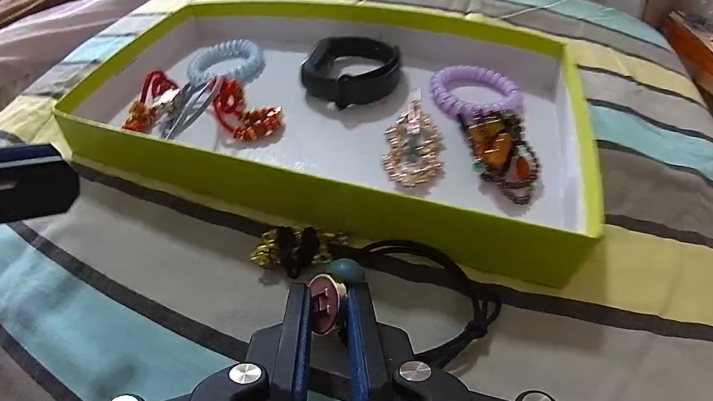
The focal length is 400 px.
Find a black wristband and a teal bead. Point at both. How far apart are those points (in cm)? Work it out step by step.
Black wristband: at (354, 89), depth ≈ 20.1 cm
Teal bead: at (347, 271), depth ≈ 12.9 cm
Difference in the image plane ≈ 8.1 cm
Depth difference = 20.1 − 12.9 = 7.2 cm
Straight-line distance = √(difference in the image plane² + depth difference²) = √(8.1² + 7.2²) = 10.8 cm
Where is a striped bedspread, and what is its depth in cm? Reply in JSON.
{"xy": [8, 335], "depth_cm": 13.1}
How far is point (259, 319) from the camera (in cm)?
13.8
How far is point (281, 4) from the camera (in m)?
0.258
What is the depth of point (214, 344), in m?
0.131
